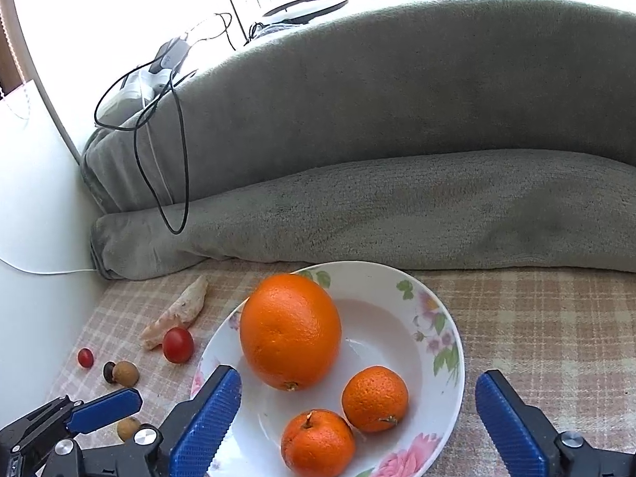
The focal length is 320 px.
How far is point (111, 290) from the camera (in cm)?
41.5
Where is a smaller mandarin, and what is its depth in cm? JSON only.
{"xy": [375, 398], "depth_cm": 15.8}
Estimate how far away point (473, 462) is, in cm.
15.2
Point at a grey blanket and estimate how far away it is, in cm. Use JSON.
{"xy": [488, 208], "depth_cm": 21.6}
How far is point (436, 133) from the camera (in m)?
0.22
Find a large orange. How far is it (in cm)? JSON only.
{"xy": [291, 329], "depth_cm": 17.4}
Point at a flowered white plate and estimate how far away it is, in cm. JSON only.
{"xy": [395, 325], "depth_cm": 20.9}
